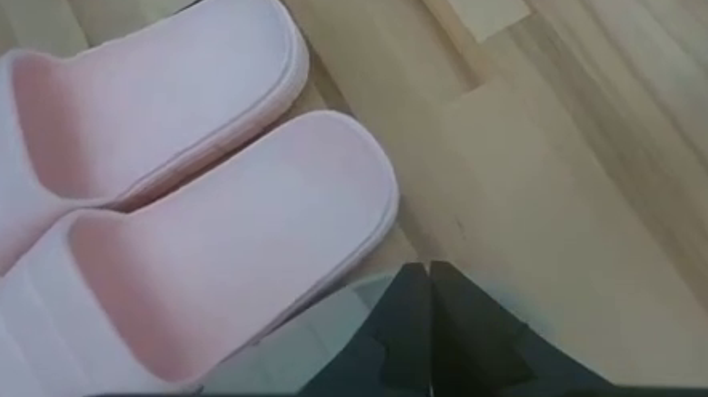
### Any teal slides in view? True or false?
false

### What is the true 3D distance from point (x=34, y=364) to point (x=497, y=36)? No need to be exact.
A straight line from point (x=34, y=364) to point (x=497, y=36) would be 307 millimeters long.

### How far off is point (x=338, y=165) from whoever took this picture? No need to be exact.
Point (x=338, y=165) appears at a camera distance of 246 millimeters.

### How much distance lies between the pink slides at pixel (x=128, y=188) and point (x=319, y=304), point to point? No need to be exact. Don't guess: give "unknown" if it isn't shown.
The actual distance between the pink slides at pixel (x=128, y=188) and point (x=319, y=304) is close to 116 millimeters.

